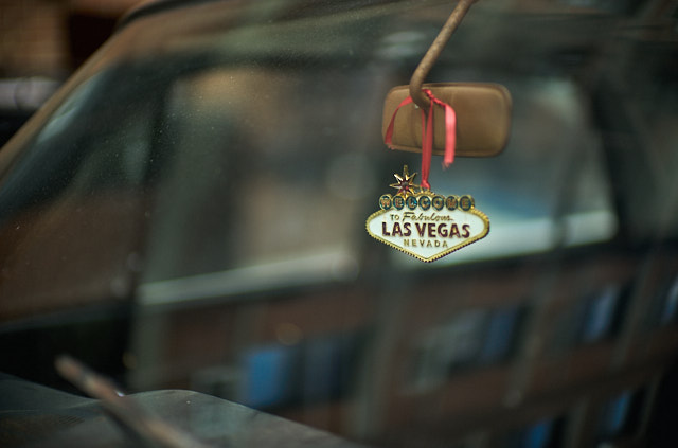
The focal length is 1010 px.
Distance of the red ribbon from camera < 77 cm?
=> No.
What's the distance from my viewpoint to the brown mirror casing?
=> ~106.7 cm.
How distant is the brown mirror casing seen at (468,111) from the hanging ornament seen at (423,205)?
=> ~11.0 cm.
How far apart are the gold sign border seen at (442,253) and the red ribbon seen at (430,133) in real space, point to point?
=> ~12.9 cm.
distance from camera to pixel (177,35)?
=> ~142.7 cm.
The hanging ornament seen at (423,205) is how far from the camera?
=> ~108.1 cm.
How far would I have to move to get from pixel (408,189) to pixel (478,225) in a straight line?
=> ~8.8 cm.
